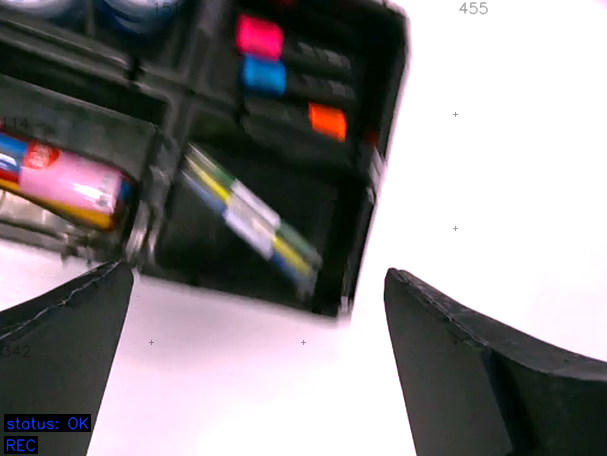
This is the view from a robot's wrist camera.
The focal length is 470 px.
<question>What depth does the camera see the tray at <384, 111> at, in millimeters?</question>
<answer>Close to 393mm.</answer>
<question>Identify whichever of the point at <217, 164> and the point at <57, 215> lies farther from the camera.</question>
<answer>Looks like the point at <217, 164>.</answer>
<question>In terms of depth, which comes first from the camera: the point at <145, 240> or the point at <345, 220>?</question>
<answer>It's the point at <145, 240>.</answer>
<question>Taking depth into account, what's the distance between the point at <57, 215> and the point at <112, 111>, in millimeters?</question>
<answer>That's roughly 88mm.</answer>
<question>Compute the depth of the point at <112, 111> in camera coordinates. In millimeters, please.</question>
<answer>Roughly 344mm.</answer>
